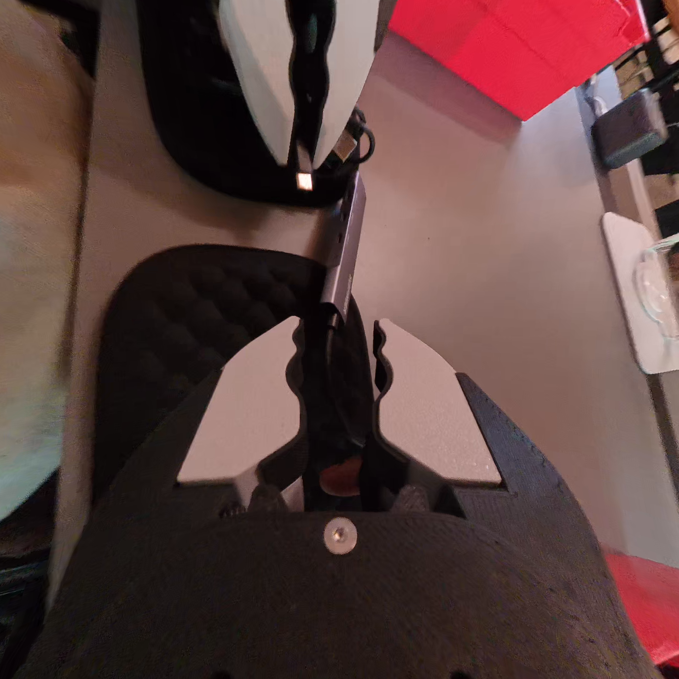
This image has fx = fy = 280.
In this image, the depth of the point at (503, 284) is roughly 268mm.
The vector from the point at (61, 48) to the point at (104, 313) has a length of 144mm.
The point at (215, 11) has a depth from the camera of 114mm.
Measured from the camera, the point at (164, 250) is 136mm away.
